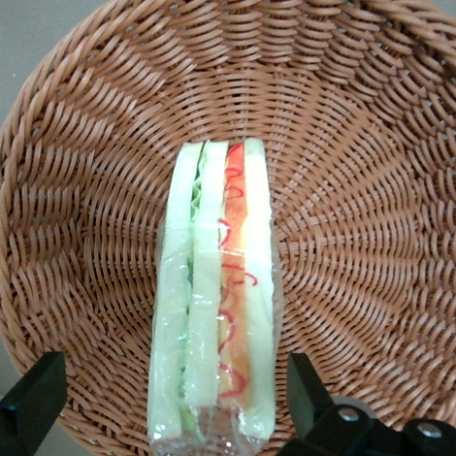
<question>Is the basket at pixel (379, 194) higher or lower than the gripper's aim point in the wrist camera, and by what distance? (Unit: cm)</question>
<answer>Up by 6.7 centimeters</answer>
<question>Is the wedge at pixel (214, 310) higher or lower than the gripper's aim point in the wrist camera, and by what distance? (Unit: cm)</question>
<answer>Up by 2.4 centimeters</answer>
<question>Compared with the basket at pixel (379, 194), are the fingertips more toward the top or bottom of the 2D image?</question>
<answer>Bottom</answer>
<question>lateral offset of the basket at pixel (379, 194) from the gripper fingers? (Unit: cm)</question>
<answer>Right by 11.7 centimeters</answer>
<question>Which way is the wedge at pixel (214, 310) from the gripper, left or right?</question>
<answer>Right</answer>
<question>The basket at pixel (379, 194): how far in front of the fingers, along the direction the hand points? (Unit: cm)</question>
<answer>7.6 centimeters</answer>
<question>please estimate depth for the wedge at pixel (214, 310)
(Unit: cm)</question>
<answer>15.2 centimeters</answer>
